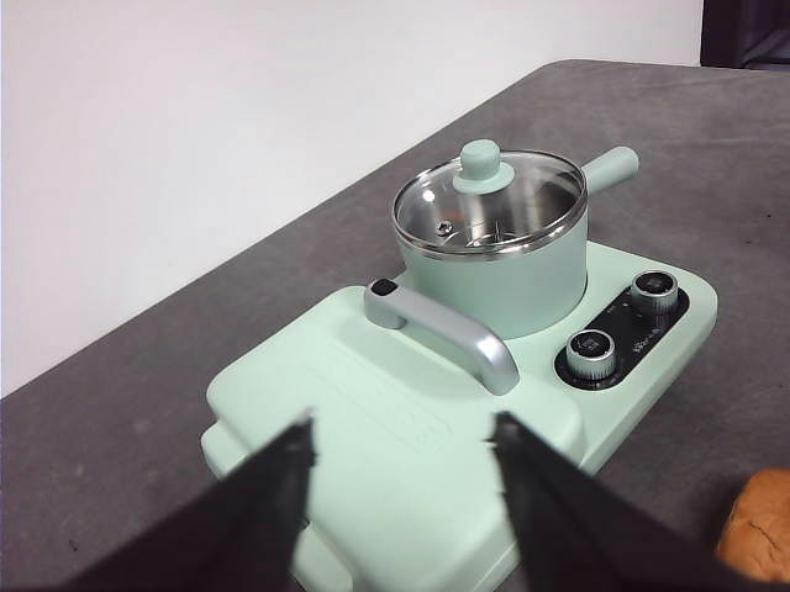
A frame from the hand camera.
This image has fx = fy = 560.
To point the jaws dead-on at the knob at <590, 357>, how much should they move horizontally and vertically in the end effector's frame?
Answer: 130mm right; 107mm down
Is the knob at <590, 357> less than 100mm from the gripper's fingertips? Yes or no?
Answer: no
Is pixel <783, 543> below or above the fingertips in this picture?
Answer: below
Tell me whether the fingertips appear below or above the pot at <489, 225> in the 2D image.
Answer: below
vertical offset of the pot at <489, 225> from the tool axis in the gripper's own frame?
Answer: 33mm down
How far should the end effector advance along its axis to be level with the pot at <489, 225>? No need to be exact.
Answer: roughly 338mm
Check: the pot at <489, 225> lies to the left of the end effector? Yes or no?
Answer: no
